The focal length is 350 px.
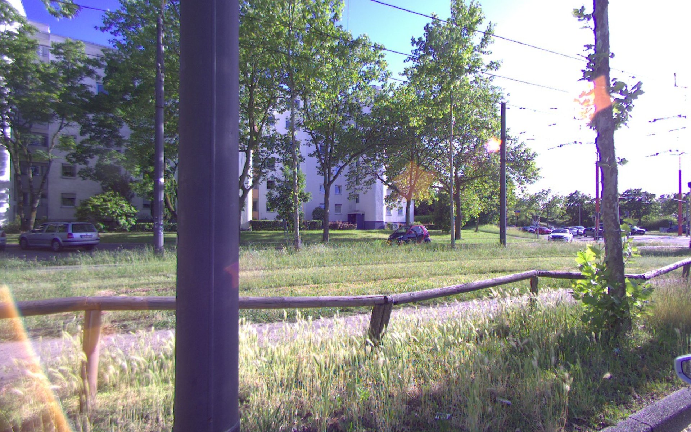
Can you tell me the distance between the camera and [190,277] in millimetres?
7752

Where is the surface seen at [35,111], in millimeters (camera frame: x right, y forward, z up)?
(-21067, 23859, 6901)

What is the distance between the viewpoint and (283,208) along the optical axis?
37.1m

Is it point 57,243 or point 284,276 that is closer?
point 284,276

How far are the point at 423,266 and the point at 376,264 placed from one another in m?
1.59

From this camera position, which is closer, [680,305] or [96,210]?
[680,305]

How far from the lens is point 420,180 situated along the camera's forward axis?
141 ft

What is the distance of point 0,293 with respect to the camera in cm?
616

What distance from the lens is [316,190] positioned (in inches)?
2007

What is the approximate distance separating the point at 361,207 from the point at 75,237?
38.8 metres

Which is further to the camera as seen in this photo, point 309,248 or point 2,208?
point 2,208

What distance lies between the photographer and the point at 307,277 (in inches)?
330

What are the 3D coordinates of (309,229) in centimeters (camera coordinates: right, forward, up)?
(-412, 3774, -113)

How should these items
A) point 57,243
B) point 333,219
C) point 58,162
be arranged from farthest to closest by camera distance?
point 333,219
point 58,162
point 57,243

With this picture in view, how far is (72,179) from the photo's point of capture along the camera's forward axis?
35.0 m

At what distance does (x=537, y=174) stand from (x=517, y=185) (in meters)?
2.34

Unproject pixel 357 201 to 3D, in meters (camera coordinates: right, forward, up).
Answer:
(1.41, 53.99, 2.47)

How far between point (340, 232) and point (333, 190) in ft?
55.1

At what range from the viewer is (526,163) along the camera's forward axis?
1243 inches

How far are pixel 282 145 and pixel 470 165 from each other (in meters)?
17.1

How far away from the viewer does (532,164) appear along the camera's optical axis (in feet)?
102

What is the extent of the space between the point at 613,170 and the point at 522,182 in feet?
108

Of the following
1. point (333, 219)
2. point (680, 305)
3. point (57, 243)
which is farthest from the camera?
point (333, 219)
